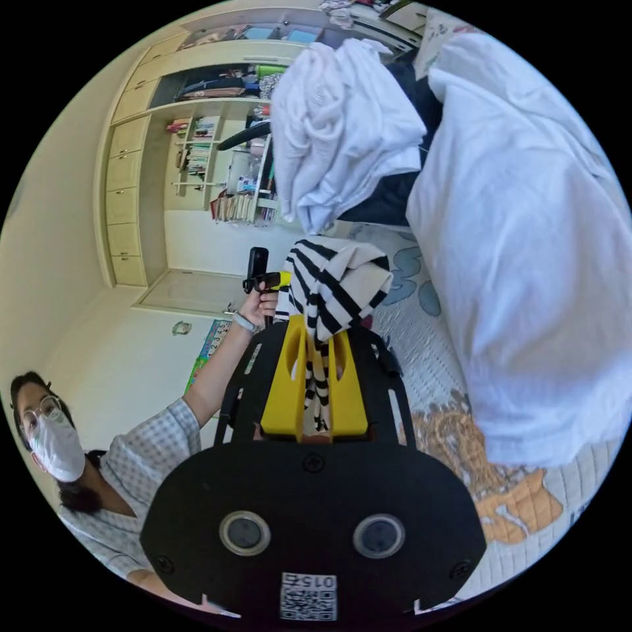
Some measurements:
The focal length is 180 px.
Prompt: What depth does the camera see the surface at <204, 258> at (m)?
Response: 2.081 metres.

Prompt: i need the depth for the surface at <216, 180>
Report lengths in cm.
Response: 151.2 centimetres.

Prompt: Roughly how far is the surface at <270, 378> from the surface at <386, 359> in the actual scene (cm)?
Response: 5.4 centimetres.

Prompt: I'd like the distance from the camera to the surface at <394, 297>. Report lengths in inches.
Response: 8.0 inches.

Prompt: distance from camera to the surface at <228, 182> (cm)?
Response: 149.0 centimetres.

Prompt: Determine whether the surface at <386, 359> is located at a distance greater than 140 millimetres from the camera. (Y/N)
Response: N.

